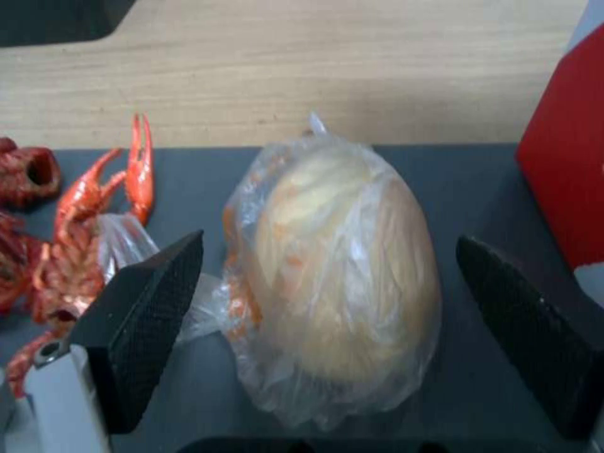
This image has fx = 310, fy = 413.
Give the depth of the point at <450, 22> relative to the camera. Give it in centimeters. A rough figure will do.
approximately 31 centimeters
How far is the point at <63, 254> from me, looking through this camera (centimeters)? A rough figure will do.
approximately 14 centimeters
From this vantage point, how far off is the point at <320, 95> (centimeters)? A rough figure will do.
approximately 25 centimeters
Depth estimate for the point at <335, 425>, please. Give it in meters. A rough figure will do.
approximately 0.11 meters
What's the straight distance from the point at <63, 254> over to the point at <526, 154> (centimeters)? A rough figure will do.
approximately 24 centimeters
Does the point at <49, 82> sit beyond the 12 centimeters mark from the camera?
yes
